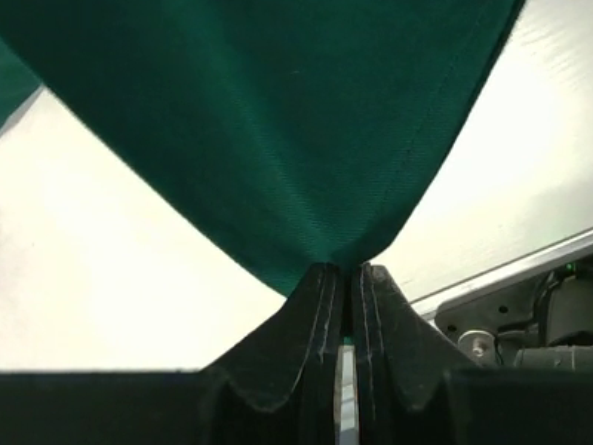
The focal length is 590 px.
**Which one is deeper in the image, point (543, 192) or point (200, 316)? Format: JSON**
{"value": "point (200, 316)"}

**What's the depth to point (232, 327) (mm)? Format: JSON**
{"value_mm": 493}

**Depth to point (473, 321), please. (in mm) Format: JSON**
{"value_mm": 381}

